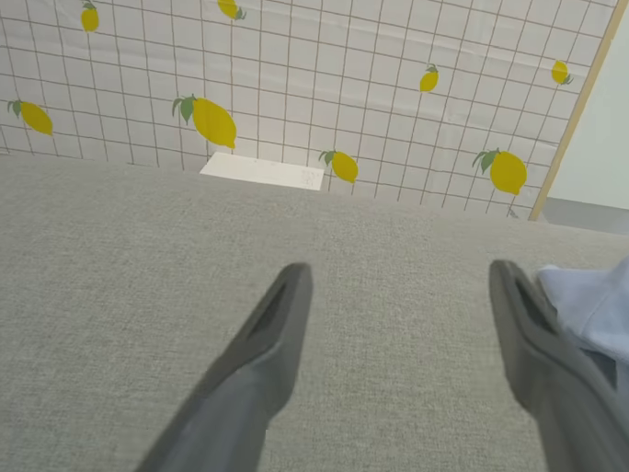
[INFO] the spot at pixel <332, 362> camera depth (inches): 9
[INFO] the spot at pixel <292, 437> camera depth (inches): 8
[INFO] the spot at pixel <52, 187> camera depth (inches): 15
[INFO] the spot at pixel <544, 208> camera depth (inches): 44
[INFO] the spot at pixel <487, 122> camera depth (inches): 33
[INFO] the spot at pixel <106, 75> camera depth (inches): 35
